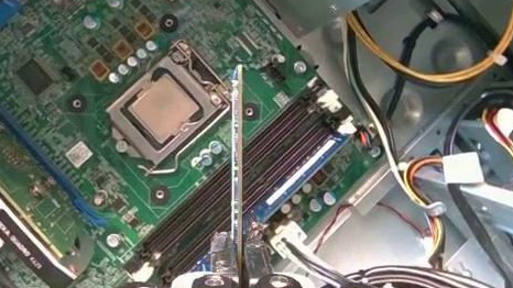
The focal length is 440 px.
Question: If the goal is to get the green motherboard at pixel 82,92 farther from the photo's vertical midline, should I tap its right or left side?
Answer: Right

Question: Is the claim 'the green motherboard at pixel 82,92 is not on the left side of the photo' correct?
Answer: No

